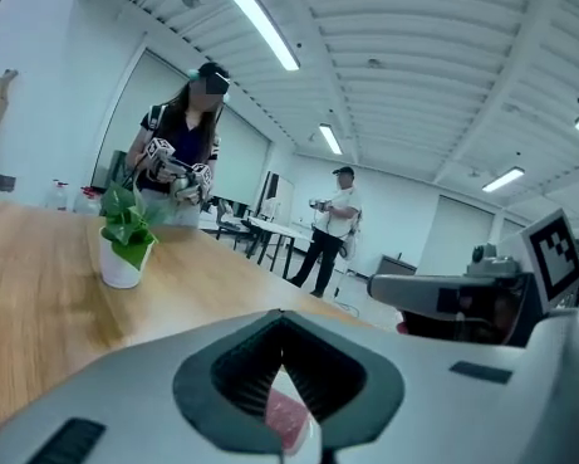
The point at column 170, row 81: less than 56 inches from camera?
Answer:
Nope
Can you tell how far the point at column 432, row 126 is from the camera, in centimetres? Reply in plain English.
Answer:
The range from the camera to the point at column 432, row 126 is 222.5 centimetres.
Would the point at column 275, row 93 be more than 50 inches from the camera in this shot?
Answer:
Yep
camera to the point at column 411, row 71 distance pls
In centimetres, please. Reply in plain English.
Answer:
From the lens, the point at column 411, row 71 is about 148.6 centimetres away.
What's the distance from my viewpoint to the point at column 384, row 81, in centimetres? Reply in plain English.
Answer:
The distance from the camera to the point at column 384, row 81 is 180.2 centimetres.
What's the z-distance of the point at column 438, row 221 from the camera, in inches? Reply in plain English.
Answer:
Relative to the camera, the point at column 438, row 221 sits at a depth of 143.9 inches.
